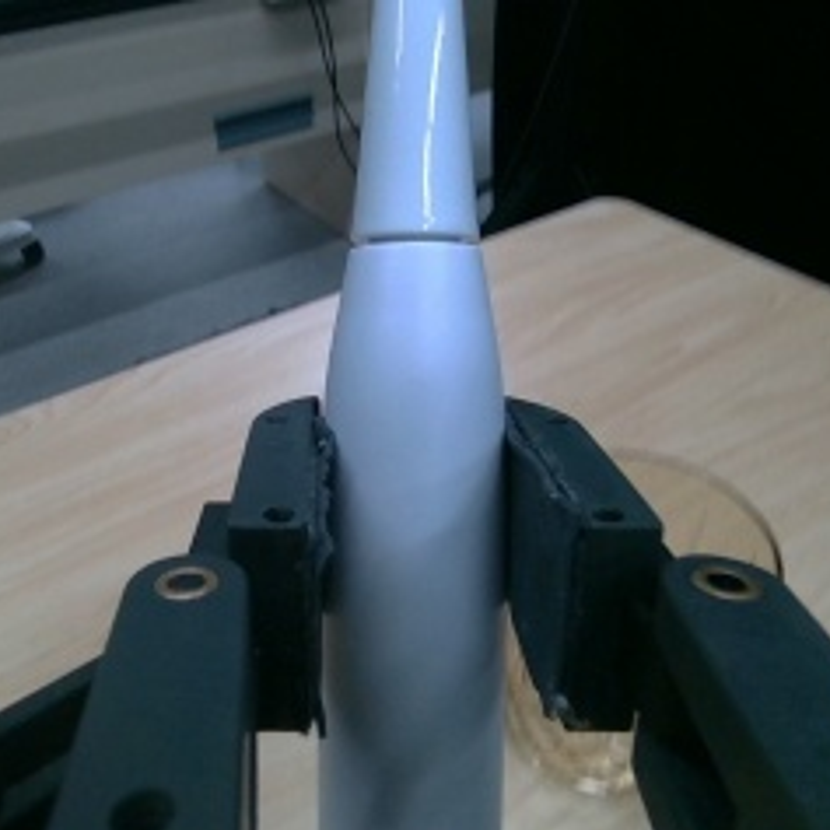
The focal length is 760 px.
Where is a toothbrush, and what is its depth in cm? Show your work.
Location: (411, 351)
Edges: (327, 420), (502, 420)
Span in the image = 502 - 327 = 175 px
Real span: about 2.2 cm
Depth = focal length * real span / span in the image = 760 * 2.2 / 175 = 9.6 cm
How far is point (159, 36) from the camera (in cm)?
124.5
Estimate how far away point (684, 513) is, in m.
0.254
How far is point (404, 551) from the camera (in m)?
0.093
